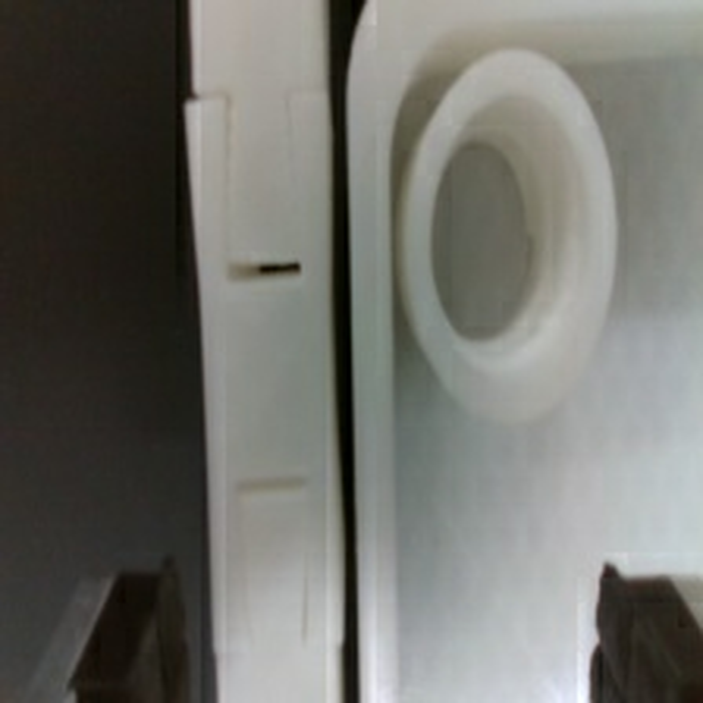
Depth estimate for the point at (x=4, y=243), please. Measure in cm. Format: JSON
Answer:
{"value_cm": 11.1}
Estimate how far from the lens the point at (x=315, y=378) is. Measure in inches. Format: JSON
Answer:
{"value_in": 3.2}
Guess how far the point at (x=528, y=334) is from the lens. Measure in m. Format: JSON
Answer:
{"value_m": 0.091}
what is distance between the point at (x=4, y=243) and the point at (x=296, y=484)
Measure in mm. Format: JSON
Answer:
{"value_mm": 78}
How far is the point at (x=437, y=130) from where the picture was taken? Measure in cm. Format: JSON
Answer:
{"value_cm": 7.9}
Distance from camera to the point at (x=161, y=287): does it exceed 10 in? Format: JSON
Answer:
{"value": false}
